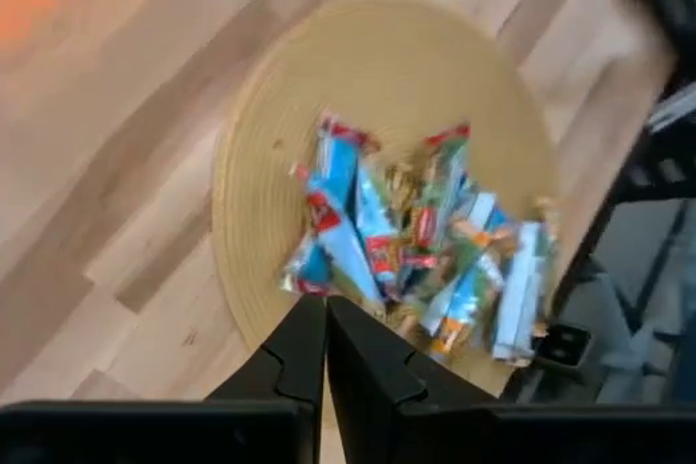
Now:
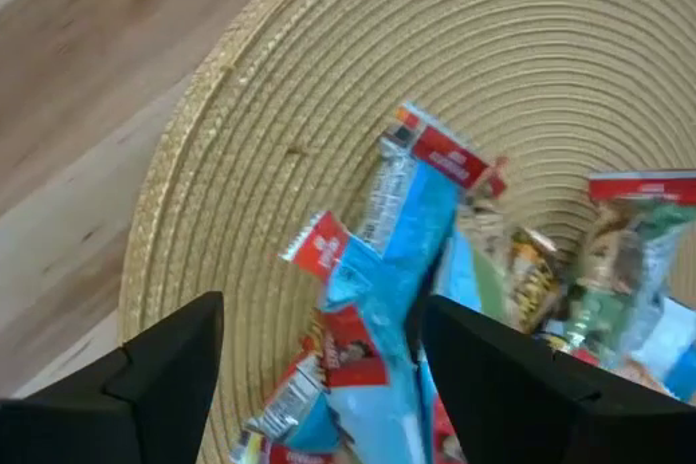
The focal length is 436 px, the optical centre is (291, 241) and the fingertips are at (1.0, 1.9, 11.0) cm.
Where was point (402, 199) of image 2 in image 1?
[331, 154]
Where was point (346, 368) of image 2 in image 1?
[323, 221]
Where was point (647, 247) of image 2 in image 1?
[449, 158]
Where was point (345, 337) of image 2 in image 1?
[319, 204]
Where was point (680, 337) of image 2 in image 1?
[487, 205]
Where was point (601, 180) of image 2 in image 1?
[429, 135]
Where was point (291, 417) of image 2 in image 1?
[303, 261]
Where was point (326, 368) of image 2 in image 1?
[314, 225]
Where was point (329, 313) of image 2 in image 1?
[310, 195]
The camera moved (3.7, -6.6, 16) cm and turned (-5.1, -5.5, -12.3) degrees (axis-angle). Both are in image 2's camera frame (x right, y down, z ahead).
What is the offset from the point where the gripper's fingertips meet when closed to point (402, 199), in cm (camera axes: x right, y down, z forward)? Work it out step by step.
Same point in image 1: (331, 154)
Lens distortion: small
With the camera's turn undone = (331, 154) rotated by (5.1, 5.5, 12.3) degrees = (397, 127)
Shift in y = 127 - 199 = -72 px
Pixels from centre = 127 - 241 = -114 px
Depth = (focal length * move down - pixels from centre * move ahead) / shift = (436 * (-6.6) - (-114) * 16) / (-72) = (-2877.6 - (-1824)) / (-72) = -1053.6 / (-72) = 14.6 cm
Right of the camera = (x - centre x) * depth / focal length = (402 - 291) * 14.6 / 436 = 3.7 cm
Down from the camera = (y - centre y) * depth / focal length = (199 - 241) * 14.6 / 436 = -1.4 cm
From the fingertips = (right, down, depth) - fingertips = (3.7, -1.4, 14.6) - (1.0, 1.9, 11.0) = (2.7, -3.3, 3.6) cm
Is that point where the fingertips would close? no
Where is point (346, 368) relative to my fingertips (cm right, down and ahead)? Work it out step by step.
Same point in image 1: (323, 221)
Lens distortion: small
With the camera's turn undone = (323, 221) rotated by (5.1, 5.5, 12.3) degrees = (373, 194)
Shift in y = 194 - 368 = -174 px
Pixels from centre = 194 - 241 = -47 px
Depth = (focal length * move down - pixels from centre * move ahead) / shift = (436 * (-6.6) - (-47) * 16) / (-174) = (-2877.6 - (-752)) / (-174) = -2125.6 / (-174) = 12.2 cm
Right of the camera = (x - centre x) * depth / focal length = (346 - 291) * 12.2 / 436 = 1.5 cm
Down from the camera = (y - centre y) * depth / focal length = (368 - 241) * 12.2 / 436 = 3.6 cm
From the fingertips = (right, down, depth) - fingertips = (1.5, 3.6, 12.2) - (1.0, 1.9, 11.0) = (0.5, 1.7, 1.2) cm
Is that point where the fingertips would close? no
